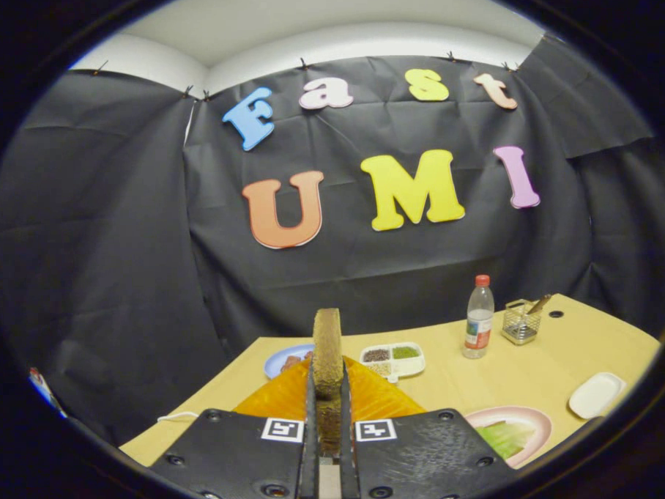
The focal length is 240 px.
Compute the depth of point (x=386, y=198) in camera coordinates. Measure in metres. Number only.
0.828
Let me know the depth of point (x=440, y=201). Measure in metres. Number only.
0.800
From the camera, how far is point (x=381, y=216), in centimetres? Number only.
83.2
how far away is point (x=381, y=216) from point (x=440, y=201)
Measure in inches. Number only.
9.3
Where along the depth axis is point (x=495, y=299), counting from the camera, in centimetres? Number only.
77.1
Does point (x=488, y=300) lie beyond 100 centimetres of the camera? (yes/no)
no
